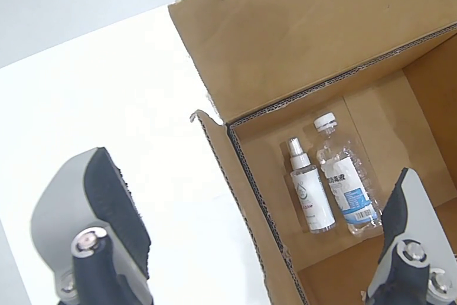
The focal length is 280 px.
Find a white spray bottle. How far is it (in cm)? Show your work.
Pixel: (310, 197)
Opposite edges: (292, 138), (324, 230)
Size in pixels = sqrt((324 - 292)^2 + (230 - 138)^2) = 97 px
Real size ≈ 13.9 cm
Depth = focal length * real size / size in pixels = 280 * 13.9 / 97 = 40.1 cm
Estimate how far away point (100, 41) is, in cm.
43.5
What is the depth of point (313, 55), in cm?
25.5
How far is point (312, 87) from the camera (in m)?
0.291
